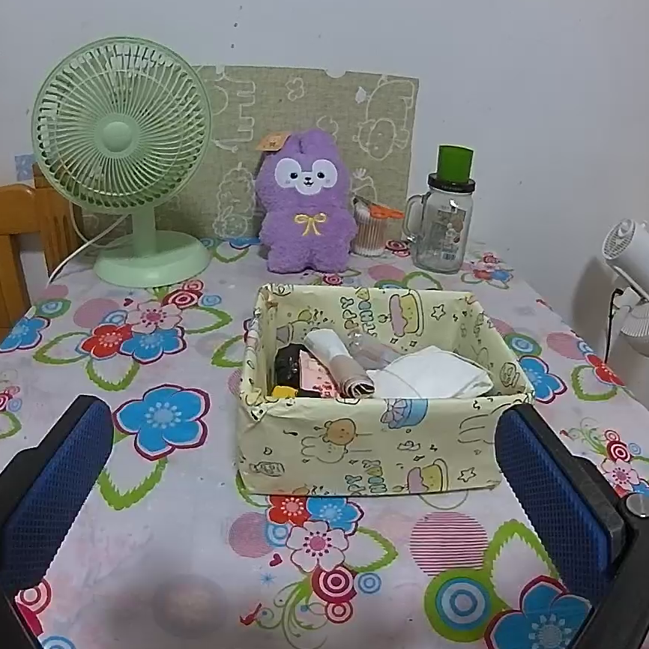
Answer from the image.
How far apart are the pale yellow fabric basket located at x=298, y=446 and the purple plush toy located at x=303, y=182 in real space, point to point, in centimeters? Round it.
44

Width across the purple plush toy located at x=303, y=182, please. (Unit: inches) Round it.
5

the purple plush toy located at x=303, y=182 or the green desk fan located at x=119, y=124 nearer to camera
green desk fan

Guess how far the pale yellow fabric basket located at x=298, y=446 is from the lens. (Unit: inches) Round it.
11

